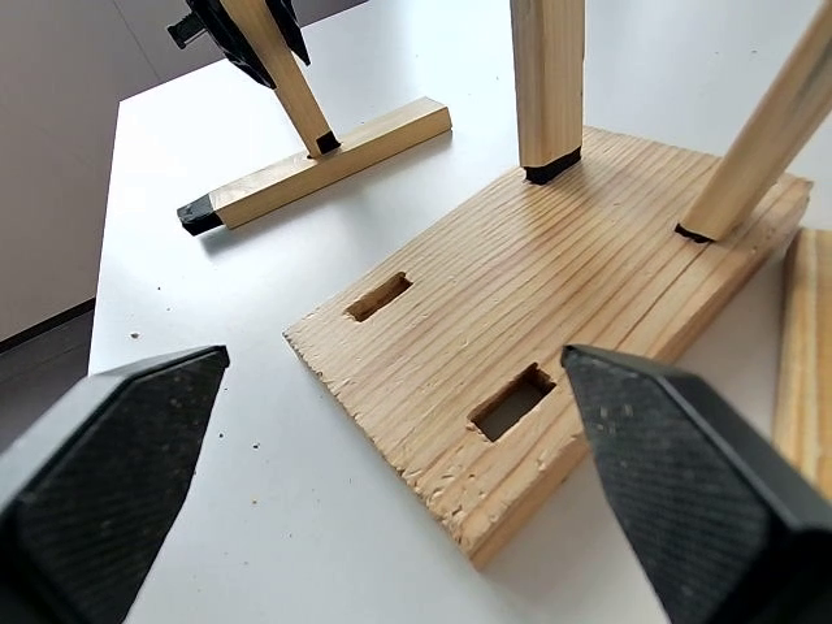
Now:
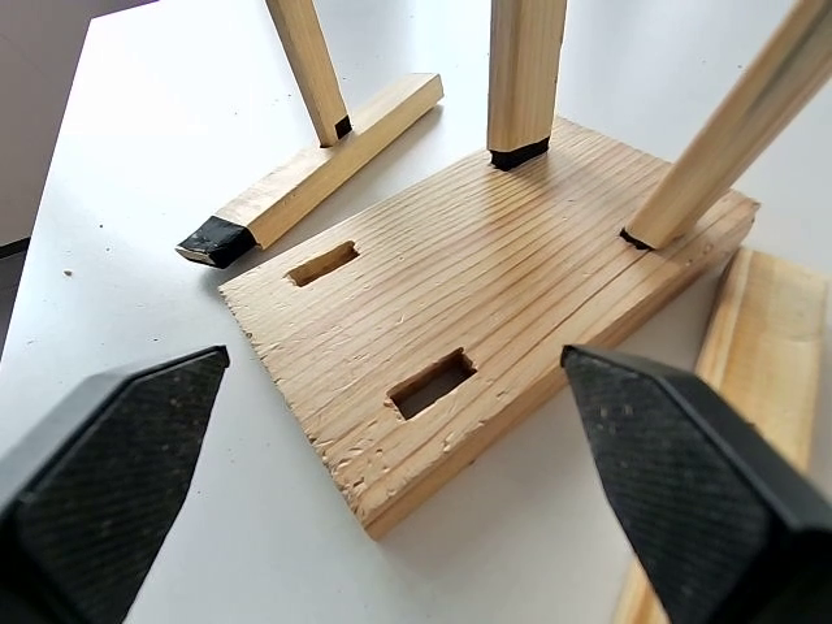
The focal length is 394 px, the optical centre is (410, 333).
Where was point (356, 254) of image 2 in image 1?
[409, 283]
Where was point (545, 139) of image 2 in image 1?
[577, 149]
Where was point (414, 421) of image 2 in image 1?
[501, 443]
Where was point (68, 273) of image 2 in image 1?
[134, 335]
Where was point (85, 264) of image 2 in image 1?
[149, 325]
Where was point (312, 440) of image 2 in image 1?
[401, 471]
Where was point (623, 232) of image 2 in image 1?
[678, 227]
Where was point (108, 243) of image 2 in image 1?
[168, 304]
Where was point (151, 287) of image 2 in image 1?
[214, 340]
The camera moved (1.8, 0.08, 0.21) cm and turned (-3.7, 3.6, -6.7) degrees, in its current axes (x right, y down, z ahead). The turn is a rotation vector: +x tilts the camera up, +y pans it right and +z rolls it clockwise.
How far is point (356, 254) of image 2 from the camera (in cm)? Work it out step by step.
Match in image 1: (409, 283)
Lens distortion: small
With the camera's turn undone = (409, 283) rotated by (3.7, -3.6, 6.7) degrees = (392, 256)
Shift in x = 392 - 356 = 36 px
Pixels from centre = 392 - 410 = -18 px
Depth = (focal length * move right - pixels from centre * move ahead) / shift = (394 * 1.8 - (-18) * 0.21) / 36 = (709.2 - (-3.78)) / 36 = 712.98 / 36 = 19.8 cm
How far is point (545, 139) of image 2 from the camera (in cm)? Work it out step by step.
Match in image 1: (577, 149)
Lens distortion: small
With the camera's turn undone = (577, 149) rotated by (3.7, -3.6, 6.7) degrees = (575, 142)
Shift in x = 575 - 545 = 30 px
Pixels from centre = 575 - 410 = 165 px
Depth = (focal length * move right - pixels from centre * move ahead) / shift = (394 * 1.8 - 165 * 0.21) / 30 = (709.2 - 34.65) / 30 = 674.55 / 30 = 22.5 cm
